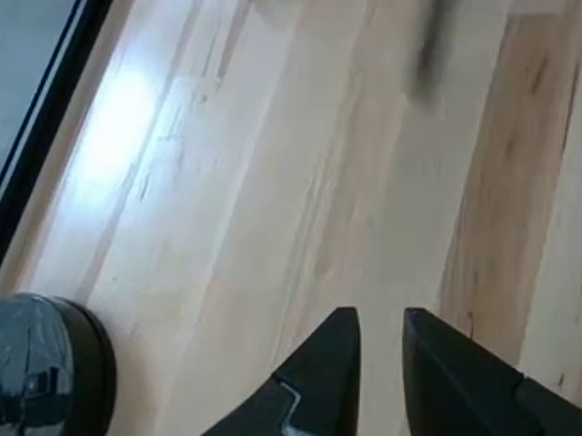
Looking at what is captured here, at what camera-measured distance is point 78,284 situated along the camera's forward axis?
0.372 m

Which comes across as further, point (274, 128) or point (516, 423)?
point (274, 128)

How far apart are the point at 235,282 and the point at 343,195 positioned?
0.080 meters

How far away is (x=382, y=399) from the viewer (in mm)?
258

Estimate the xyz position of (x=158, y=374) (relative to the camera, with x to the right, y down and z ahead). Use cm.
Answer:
(-7.5, 9.0, 32.0)

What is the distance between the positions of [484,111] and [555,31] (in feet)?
0.186

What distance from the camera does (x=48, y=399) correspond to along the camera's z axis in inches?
12.21

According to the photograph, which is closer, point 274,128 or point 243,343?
point 243,343

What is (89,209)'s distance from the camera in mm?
393

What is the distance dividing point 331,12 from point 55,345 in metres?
0.263

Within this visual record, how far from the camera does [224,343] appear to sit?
30.8 centimetres

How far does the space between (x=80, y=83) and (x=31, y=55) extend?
6.179 feet

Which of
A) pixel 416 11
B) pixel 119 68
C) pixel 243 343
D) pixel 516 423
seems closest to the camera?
pixel 516 423

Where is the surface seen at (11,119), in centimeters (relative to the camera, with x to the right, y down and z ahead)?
(-96.8, -34.0, 201.0)

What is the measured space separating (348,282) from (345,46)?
15.1 cm

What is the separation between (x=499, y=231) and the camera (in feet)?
0.855

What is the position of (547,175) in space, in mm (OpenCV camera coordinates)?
(126, -21, 259)

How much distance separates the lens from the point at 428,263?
0.891 ft

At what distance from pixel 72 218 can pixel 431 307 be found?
0.262 meters

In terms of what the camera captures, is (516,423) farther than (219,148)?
No

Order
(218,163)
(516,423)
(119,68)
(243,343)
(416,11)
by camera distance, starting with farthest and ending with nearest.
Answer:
(119,68) > (218,163) > (416,11) > (243,343) > (516,423)

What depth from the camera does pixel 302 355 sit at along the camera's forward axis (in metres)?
0.082

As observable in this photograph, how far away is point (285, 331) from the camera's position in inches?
11.56
